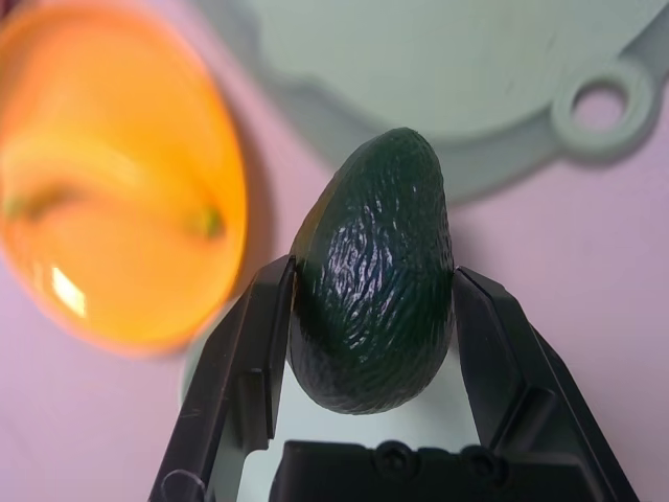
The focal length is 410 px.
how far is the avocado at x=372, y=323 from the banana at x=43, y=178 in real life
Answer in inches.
about 11.2 inches
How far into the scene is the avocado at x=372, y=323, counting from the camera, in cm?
about 11.1 centimeters
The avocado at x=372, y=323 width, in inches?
about 1.9 inches
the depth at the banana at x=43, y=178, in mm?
about 285 millimeters
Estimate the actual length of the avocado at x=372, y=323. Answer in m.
about 0.086 meters
